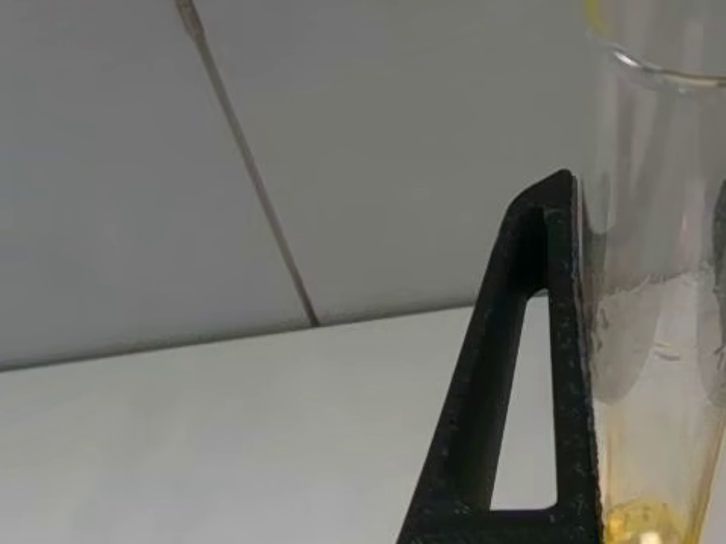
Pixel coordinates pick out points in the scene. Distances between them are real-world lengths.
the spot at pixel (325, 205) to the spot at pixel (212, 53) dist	3.1in
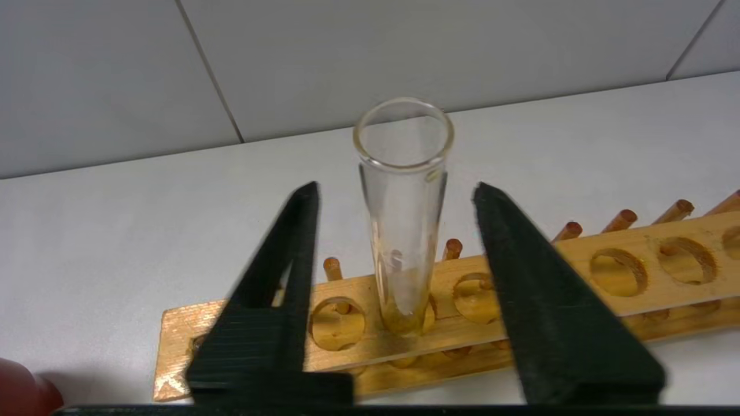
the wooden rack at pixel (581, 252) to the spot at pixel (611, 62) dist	10.1in
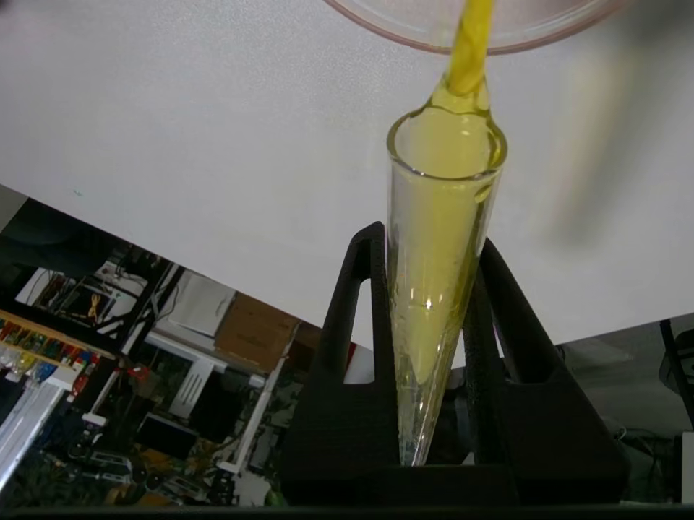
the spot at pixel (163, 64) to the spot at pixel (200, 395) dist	115.1in
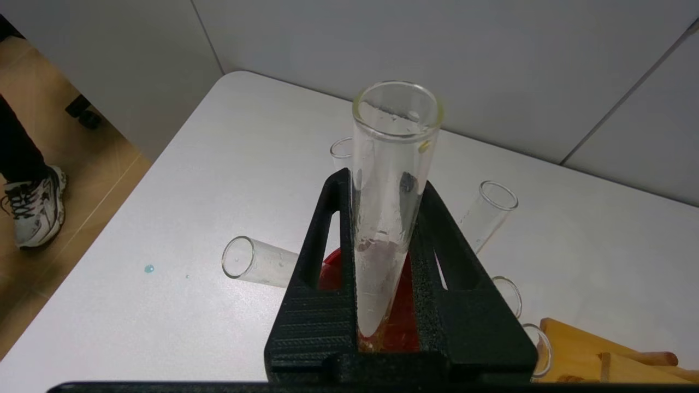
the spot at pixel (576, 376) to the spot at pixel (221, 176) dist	13.7in
